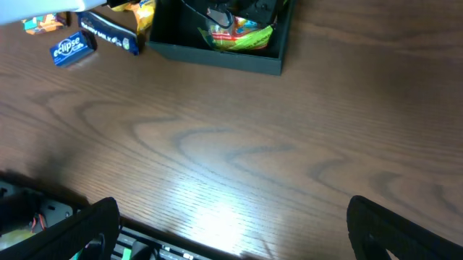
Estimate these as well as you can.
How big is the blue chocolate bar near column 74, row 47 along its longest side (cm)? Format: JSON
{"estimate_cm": 7.9}
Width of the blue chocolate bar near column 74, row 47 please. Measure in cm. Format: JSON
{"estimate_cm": 4.1}
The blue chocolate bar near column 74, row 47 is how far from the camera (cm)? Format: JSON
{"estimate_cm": 43.2}
